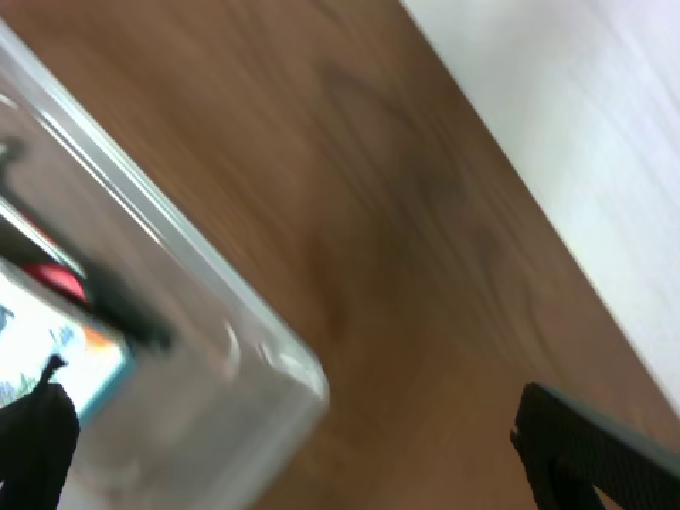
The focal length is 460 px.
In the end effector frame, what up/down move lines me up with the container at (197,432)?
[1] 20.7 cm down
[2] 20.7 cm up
[1]
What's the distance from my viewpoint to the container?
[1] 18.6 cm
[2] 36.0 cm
[2]
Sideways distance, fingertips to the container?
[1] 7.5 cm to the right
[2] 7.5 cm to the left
[2]
